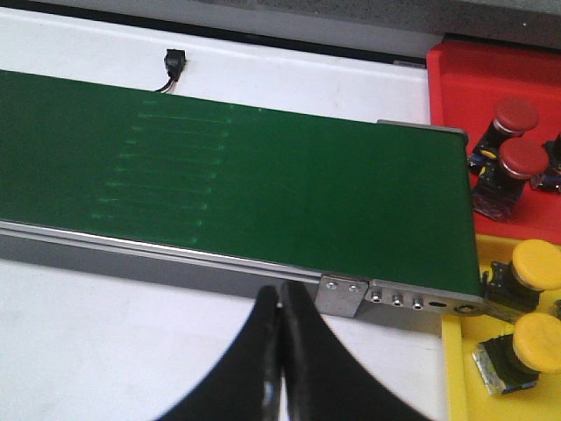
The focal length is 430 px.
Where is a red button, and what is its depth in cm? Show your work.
Pixel: (517, 114)
Edge pixels: (495, 114), (537, 114)
Size in the image = 537 − 495 = 42 px
Actual size ≈ 3.5 cm
Depth = focal length × actual size ÷ size in the image = 430 × 3.5 ÷ 42 = 35.8 cm
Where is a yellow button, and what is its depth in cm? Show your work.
Pixel: (536, 339)
Edge pixels: (536, 313), (536, 370)
Size in the image = 370 − 313 = 57 px
Actual size ≈ 3.5 cm
Depth = focal length × actual size ÷ size in the image = 430 × 3.5 ÷ 57 = 26.4 cm
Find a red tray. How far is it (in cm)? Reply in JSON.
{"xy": [470, 74], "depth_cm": 50.9}
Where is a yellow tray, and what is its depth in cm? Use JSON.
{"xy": [470, 403], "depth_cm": 31.7}
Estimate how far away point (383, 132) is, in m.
0.371
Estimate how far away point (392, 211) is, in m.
0.327
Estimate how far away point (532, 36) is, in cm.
45.9
